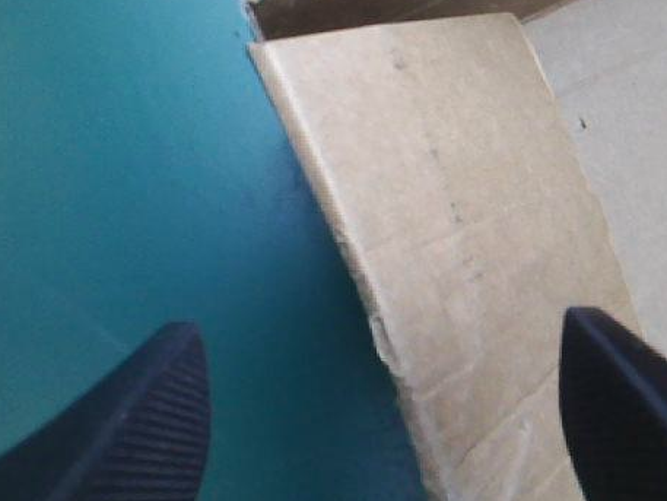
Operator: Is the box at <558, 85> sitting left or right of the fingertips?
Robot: right
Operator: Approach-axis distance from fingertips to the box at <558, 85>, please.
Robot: 12.6 centimeters
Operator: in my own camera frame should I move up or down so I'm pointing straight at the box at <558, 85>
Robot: up
